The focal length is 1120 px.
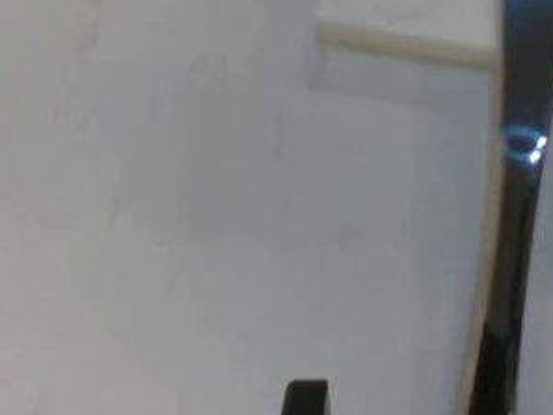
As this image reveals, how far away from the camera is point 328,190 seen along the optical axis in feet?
0.927

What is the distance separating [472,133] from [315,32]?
4.7 centimetres

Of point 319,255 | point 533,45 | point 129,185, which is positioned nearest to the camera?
point 533,45

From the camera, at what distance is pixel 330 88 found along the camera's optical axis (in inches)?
11.28

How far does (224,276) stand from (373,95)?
6.0cm

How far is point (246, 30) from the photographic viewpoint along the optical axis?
297 mm

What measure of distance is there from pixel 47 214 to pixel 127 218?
0.93 inches

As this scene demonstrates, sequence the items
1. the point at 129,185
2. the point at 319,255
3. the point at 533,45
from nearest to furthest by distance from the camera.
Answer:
the point at 533,45 → the point at 319,255 → the point at 129,185

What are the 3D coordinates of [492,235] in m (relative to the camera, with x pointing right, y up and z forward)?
(0.051, -0.007, 0.264)

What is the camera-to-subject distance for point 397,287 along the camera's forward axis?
27.3 cm

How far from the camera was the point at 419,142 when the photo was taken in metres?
0.276

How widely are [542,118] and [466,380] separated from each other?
0.211ft

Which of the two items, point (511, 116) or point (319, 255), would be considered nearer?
point (511, 116)

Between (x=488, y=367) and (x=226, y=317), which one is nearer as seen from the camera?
(x=488, y=367)

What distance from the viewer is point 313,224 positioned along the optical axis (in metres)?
0.283

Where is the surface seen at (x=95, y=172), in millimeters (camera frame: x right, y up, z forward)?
(-48, 9, 306)

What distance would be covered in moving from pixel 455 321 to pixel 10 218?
126mm

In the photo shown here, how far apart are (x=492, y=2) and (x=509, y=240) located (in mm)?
56

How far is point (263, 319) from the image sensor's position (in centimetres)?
28.4

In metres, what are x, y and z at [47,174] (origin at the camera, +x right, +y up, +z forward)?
(-0.061, 0.009, 0.311)

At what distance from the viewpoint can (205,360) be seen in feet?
0.944

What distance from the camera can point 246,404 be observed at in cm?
28.2

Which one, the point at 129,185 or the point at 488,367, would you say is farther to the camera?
the point at 129,185
